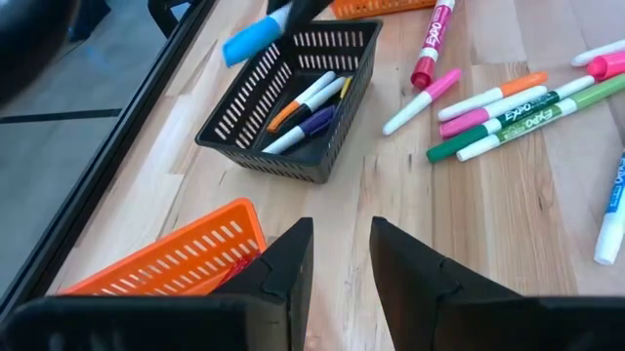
[request] Need to know the nearer one: the surface at x=24, y=144 or the surface at x=178, y=266.
[reply] The surface at x=178, y=266.
[request] From where the camera sits, does the surface at x=282, y=20 lie nearer than the surface at x=403, y=274? Return a boolean.
[reply] False
[request] How far into the scene is the surface at x=427, y=283, counting from the camera? Answer in centimeters.
[reply] Roughly 6.5 cm.
[request] So how far away from us is the surface at x=392, y=65 in this picture? Answer in centimeters.
[reply] Roughly 31.1 cm.
[request] If you stretched a string from the surface at x=392, y=65 straight to the surface at x=24, y=144, how long would it be? Answer in centimeters.
[reply] Roughly 273.9 cm.
[request] How far is the surface at x=178, y=266 away from the surface at x=403, y=274? Answer in centimeters.
[reply] Roughly 18.9 cm.
